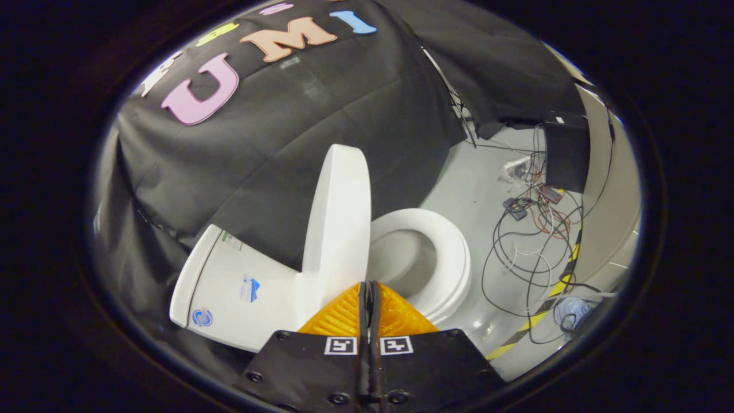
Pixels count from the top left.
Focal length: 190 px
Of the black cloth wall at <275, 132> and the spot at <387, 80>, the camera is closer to the black cloth wall at <275, 132>.
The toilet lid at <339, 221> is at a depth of 5.7 in.
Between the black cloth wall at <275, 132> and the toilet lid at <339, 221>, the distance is 22.0 in.
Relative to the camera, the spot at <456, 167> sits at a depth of 39.4 in.
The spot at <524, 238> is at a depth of 20.1 in.
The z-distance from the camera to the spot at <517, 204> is 24.0 in.
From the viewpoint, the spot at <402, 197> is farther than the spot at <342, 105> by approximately 11.4 in.
